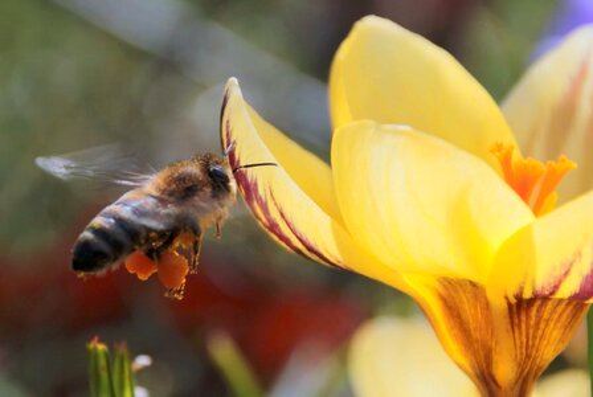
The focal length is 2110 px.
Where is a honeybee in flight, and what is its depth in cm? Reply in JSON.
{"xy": [152, 216], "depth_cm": 15.3}
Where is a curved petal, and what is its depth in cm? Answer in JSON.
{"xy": [290, 192], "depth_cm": 13.4}
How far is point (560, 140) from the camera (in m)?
0.157
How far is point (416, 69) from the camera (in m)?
0.157
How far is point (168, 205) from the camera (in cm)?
15.5
